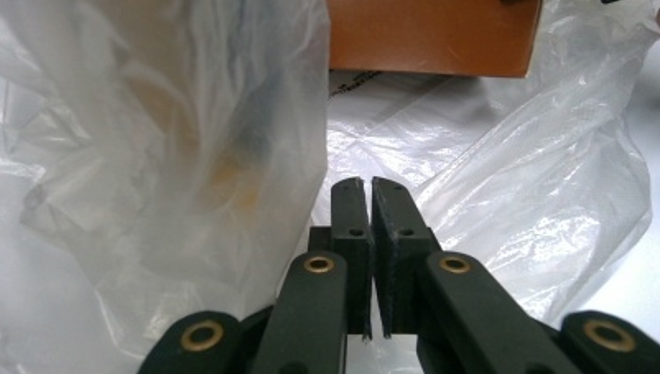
| nearer of the surface at column 32, row 328 and the surface at column 567, row 196 | The surface at column 32, row 328. |
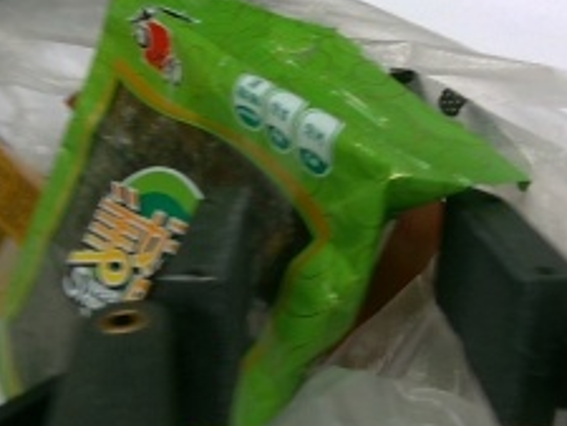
| nearer of the surface at column 248, row 102 and the surface at column 538, row 66 | The surface at column 248, row 102. |
